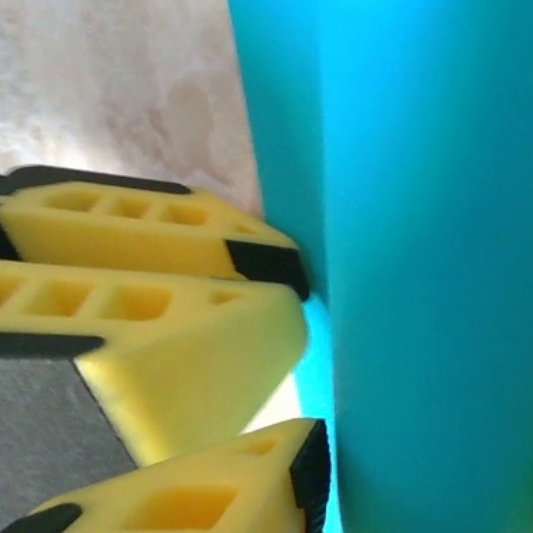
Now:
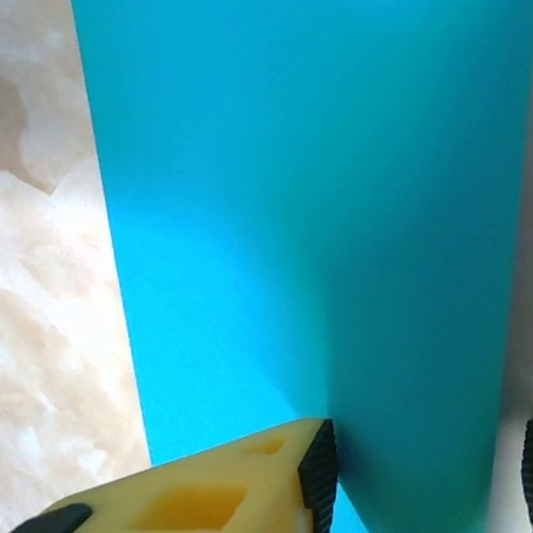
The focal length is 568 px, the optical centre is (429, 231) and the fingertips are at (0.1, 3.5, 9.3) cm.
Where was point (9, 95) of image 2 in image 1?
[201, 102]
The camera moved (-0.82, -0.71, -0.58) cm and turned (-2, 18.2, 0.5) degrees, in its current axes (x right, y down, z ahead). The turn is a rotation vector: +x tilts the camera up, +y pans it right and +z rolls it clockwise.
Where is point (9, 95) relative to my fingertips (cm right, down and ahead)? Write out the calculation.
Same point in image 1: (201, 102)
Lens distortion: small
Without the rotation = (201, 102) rotated by (2, -18.2, -0.5) degrees = (-54, 54)
Parallax in x = -54 - 9 = -63 px
Pixels from centre = -54 - 429 = -483 px
Depth = (focal length · move right - pixels from centre · move ahead) / parallax = (568 · (-0.82) - (-483) · (-0.58)) / (-63) = (-465.76 - 280.14) / (-63) = -745.9 / (-63) = 11.8 cm
Right of the camera ≈ -8.9 cm
Down from the camera ≈ -2.9 cm
From the fingertips = (right, down, depth) - fingertips = (-8.9, -2.9, 11.8) - (0.1, 3.5, 9.3) = (-9.0, -6.4, 2.5) cm
Between the fingers? no
